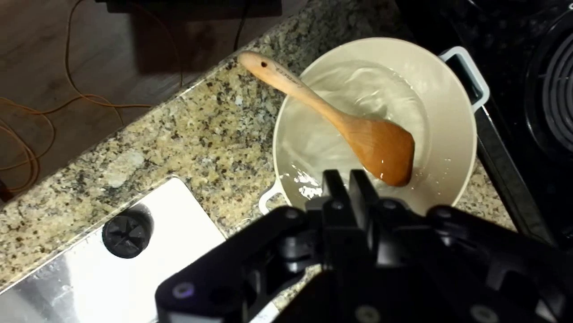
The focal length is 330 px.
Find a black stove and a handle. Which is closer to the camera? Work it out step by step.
Black stove: pixel (514, 32), depth ≈ 44.0 cm
Handle: pixel (273, 191), depth ≈ 37.8 cm
Depths: 37.8 < 44.0
Answer: handle
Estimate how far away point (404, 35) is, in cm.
47.6
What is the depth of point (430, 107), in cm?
44.7
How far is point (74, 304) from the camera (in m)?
0.633
